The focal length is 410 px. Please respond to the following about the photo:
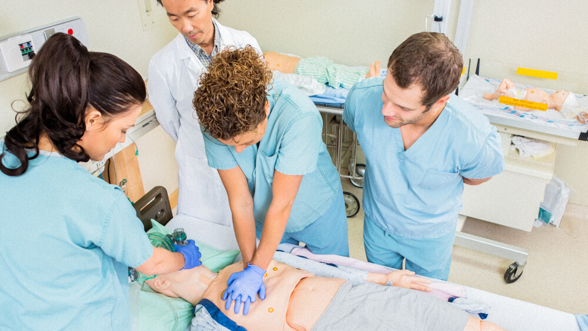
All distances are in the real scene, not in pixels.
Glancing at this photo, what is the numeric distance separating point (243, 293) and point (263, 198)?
332 millimetres

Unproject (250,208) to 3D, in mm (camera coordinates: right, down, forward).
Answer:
(-153, 152, 1467)

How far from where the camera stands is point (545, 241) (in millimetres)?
2564

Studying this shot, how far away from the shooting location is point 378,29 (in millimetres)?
2828

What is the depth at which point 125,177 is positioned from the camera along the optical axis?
8.57 feet

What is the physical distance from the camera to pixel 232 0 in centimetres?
315

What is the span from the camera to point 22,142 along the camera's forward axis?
0.84 m

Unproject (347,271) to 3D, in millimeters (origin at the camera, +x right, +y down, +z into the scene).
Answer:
(200, 399, 1555)

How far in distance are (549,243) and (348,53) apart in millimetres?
1798

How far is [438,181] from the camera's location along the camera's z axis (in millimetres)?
1407

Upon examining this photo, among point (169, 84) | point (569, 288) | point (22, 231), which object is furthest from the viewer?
point (569, 288)

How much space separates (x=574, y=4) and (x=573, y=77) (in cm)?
41

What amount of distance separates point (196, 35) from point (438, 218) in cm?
110

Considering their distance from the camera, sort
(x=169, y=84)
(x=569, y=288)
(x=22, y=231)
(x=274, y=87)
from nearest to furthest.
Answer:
(x=22, y=231) < (x=274, y=87) < (x=169, y=84) < (x=569, y=288)

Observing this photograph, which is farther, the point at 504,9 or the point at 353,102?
the point at 504,9

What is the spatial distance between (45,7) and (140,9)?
0.72m

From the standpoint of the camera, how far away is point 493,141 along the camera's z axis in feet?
4.36

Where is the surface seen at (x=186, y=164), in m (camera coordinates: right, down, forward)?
(-0.52, -0.01, 1.99)

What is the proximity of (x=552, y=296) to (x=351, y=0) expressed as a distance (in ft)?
7.08

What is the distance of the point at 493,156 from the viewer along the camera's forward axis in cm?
132

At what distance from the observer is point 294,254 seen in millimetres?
1697

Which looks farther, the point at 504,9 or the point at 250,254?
the point at 504,9
